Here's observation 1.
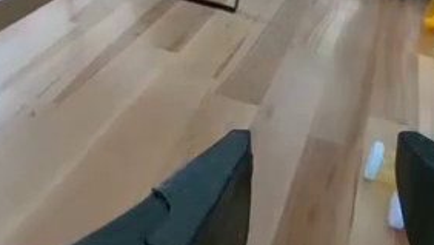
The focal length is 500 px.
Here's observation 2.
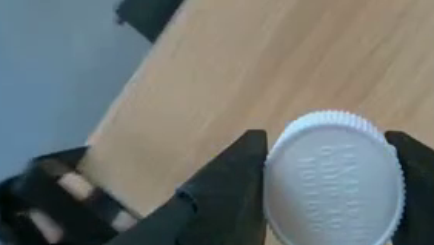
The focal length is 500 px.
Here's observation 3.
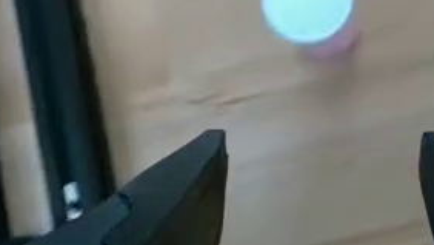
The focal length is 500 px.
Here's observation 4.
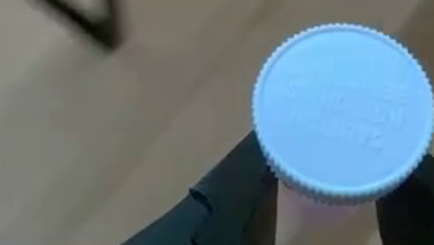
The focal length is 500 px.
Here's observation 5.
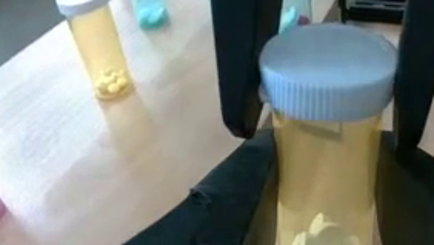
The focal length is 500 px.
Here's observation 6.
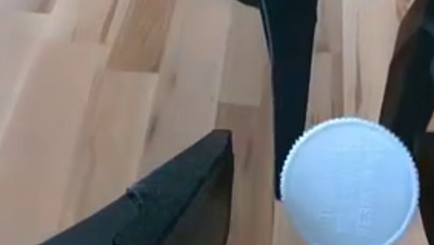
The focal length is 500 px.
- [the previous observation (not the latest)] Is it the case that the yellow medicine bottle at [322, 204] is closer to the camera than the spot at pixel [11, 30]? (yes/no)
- Yes
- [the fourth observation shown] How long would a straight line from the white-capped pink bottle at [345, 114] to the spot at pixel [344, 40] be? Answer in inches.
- 0.5 inches
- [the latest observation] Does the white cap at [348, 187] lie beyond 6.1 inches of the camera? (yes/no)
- No
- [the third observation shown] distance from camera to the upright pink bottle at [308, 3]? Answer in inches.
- 5.5 inches
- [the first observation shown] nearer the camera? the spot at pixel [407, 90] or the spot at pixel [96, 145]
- The spot at pixel [96, 145]
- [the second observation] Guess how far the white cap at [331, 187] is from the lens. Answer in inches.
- 3.6 inches
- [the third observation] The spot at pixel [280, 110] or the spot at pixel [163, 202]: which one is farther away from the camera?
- The spot at pixel [280, 110]
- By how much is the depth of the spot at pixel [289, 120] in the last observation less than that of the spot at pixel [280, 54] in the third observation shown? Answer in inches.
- 2.8 inches
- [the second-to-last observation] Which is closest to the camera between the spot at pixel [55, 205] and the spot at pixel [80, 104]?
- The spot at pixel [55, 205]
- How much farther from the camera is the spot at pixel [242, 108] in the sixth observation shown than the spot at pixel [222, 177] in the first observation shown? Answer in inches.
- 10.4 inches
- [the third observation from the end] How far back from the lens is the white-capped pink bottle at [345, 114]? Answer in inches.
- 2.8 inches
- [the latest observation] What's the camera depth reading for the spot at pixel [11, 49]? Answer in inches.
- 14.9 inches
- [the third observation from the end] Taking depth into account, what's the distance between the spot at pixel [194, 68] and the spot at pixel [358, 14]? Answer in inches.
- 3.9 inches
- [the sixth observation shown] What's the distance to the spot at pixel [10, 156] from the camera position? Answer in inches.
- 13.4 inches
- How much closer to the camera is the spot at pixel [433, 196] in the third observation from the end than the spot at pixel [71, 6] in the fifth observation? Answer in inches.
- 7.8 inches
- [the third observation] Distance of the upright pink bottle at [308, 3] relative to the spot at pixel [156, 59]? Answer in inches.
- 3.9 inches
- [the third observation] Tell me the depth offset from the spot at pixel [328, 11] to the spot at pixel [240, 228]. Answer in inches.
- 2.9 inches
